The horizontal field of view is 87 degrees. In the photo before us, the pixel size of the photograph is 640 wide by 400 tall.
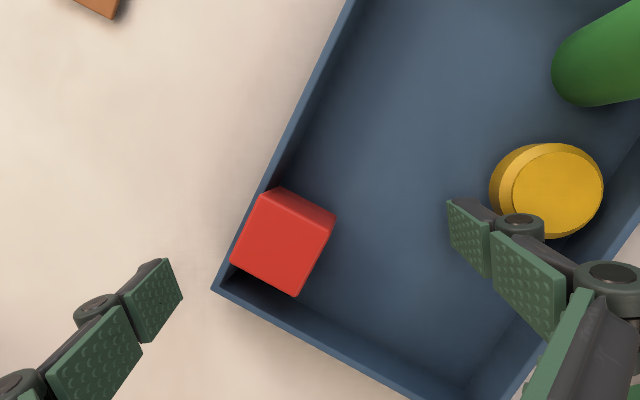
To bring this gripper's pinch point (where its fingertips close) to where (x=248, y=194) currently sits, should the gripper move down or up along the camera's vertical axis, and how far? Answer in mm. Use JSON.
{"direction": "up", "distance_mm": 29}

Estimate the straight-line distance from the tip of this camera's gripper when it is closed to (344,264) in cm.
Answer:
2.6

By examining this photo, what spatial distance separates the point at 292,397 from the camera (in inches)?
8.03

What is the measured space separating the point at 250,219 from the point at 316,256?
0.03m

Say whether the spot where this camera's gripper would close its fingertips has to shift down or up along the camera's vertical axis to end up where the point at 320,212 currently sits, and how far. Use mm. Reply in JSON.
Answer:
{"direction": "up", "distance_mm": 19}

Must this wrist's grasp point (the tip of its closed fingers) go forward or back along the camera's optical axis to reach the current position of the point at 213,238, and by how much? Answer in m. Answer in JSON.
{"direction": "forward", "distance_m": 0.027}

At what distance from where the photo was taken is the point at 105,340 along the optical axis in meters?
0.12

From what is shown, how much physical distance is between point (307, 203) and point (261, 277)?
0.04 metres

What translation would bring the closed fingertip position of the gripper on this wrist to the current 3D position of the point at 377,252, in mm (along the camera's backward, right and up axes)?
(-12, 36, -3)

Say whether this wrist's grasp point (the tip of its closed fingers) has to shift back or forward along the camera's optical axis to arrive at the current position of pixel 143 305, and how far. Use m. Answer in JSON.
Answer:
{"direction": "back", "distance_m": 0.027}

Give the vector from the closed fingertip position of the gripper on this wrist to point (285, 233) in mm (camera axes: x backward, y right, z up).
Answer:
(21, -10, 11)

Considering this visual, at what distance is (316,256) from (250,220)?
3.3 cm

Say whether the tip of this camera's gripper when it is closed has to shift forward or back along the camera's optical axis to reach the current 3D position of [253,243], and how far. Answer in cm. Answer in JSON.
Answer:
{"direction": "back", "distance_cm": 1.8}

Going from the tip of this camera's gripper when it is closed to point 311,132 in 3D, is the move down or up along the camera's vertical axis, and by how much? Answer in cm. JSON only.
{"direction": "up", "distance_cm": 6.1}

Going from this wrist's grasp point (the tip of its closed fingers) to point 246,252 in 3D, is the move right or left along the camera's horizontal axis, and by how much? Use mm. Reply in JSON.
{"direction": "left", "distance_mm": 28}

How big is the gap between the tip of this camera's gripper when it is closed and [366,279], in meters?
0.04

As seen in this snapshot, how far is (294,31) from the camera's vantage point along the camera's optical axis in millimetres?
173

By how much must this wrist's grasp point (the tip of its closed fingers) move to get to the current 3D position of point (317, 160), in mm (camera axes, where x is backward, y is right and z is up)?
(-9, 4, 46)

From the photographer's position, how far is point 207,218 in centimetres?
19.4

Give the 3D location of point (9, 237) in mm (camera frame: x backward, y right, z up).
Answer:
(-213, -196, -24)
